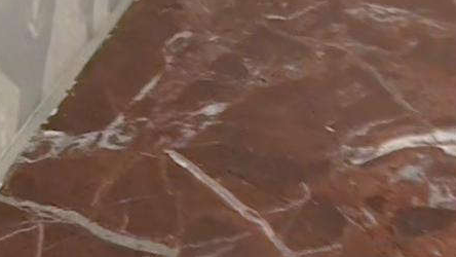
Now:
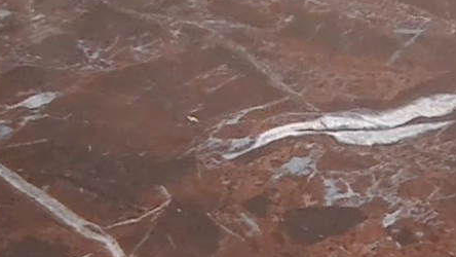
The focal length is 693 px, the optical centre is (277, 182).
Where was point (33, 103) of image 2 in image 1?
[210, 111]
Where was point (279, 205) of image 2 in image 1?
[393, 203]
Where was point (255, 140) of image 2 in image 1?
[378, 149]
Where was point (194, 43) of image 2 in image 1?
[334, 63]
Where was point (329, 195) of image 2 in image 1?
[433, 198]
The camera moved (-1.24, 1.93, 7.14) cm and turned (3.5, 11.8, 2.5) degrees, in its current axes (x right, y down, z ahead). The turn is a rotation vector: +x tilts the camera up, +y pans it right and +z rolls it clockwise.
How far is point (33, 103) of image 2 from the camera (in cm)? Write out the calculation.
In image 1: (210, 111)
Lens distortion: small, but non-square pixels can throw off triangulation
Estimated depth ≈ 27.3 cm
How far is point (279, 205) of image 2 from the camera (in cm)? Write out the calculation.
In image 1: (393, 203)
Lens distortion: small
Corrected for the turn = (393, 203) rotated by (-3.5, -11.8, -2.5) degrees = (251, 243)
Disparity in y = 243 - 205 = 38 px
Pixels from centre = 243 - 182 = 61 px
Depth = (focal length · move down - pixels from centre · move ahead) / disparity = (693 · 1.93 - 61 · 7.14) / 38 = (1337.49 - 435.54) / 38 = 901.95 / 38 = 23.7 cm
